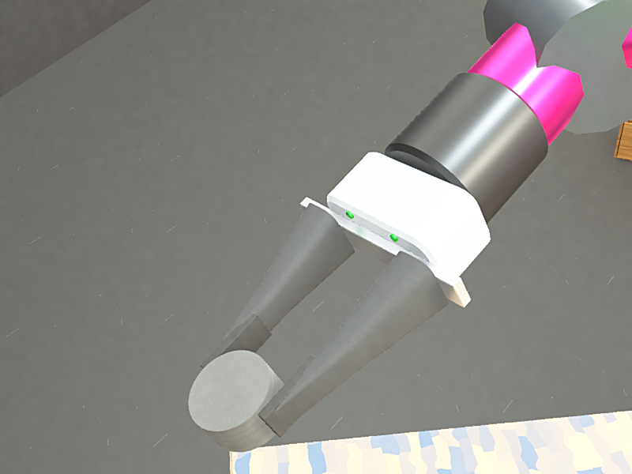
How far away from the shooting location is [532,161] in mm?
457

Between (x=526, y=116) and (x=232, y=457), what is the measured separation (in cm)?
31.3

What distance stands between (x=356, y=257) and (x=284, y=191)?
1.178 feet

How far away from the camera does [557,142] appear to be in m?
2.597

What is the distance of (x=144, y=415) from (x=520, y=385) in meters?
0.796

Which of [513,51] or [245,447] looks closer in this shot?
[245,447]

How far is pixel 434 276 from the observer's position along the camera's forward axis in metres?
0.414

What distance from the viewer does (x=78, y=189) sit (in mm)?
2453

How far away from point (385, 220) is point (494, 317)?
1609 mm

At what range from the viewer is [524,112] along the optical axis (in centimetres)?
44.7

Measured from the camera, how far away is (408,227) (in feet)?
1.399

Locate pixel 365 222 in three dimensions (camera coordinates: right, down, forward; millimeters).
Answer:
(26, -8, 449)

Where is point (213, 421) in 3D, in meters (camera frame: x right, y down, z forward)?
(-0.049, 0.089, 0.412)

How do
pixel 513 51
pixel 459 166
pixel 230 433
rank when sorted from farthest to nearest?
pixel 513 51 > pixel 459 166 > pixel 230 433

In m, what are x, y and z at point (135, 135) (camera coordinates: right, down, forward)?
(-0.570, -0.320, 2.691)

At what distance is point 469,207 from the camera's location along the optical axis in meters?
0.426

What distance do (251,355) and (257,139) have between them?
226.0cm

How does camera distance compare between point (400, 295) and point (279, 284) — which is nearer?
point (400, 295)

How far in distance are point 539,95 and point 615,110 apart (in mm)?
56

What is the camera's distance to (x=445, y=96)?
1.507 ft

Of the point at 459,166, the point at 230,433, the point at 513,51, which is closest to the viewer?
the point at 230,433

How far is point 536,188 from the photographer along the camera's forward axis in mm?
2405
